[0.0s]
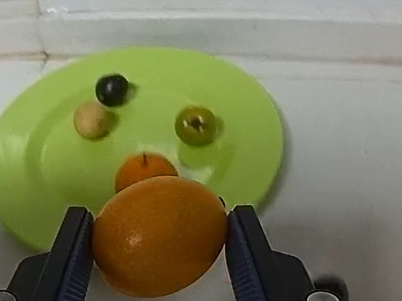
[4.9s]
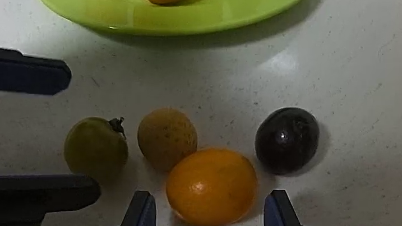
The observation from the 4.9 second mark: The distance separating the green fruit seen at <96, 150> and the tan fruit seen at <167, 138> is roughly 3 cm.
